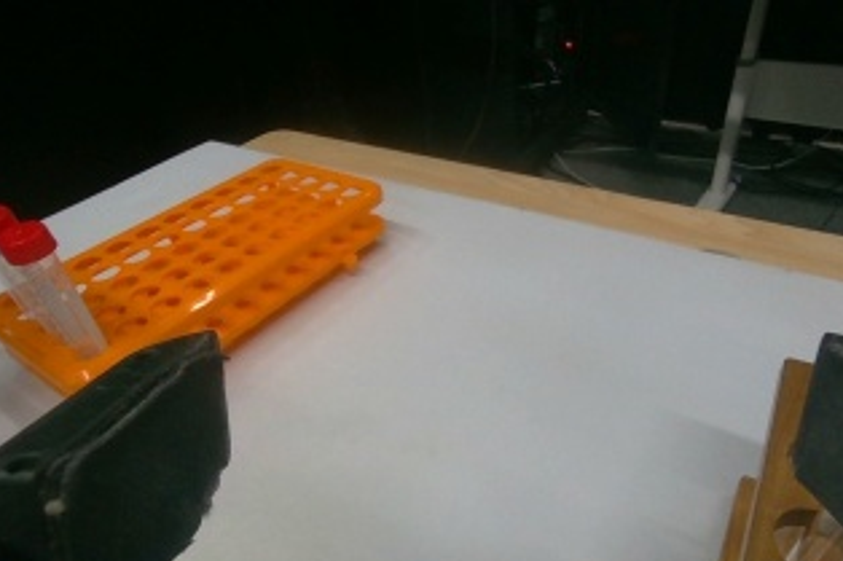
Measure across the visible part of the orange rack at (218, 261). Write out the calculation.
Real size ~ 24.1 cm
Edges: (25, 363), (380, 190)
Apparent size = sqrt((380 - 25)**2 + (363 - 190)**2) = 395 px
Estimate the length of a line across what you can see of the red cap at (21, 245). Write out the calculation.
Real size ~ 2.1 cm
Edges: (4, 256), (47, 230)
Apparent size = sqrt((47 - 4)**2 + (256 - 230)**2) = 50 px
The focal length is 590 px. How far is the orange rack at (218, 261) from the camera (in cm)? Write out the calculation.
Depth = focal length * real size / apparent size = 590 * 24.1 / 395 = 36.0 cm
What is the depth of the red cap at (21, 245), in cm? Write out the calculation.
Depth = focal length * real size / apparent size = 590 * 2.1 / 50 = 24.8 cm
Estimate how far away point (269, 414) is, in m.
0.324
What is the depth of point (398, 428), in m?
0.308
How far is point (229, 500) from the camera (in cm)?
28.0
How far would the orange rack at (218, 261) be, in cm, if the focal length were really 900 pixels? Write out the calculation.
Depth = focal length * real size / apparent size = 900 * 24.1 / 395 = 54.9 cm
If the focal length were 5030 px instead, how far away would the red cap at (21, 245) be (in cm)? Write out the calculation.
Depth = focal length * real size / apparent size = 5030 * 2.1 / 50 = 211.3 cm
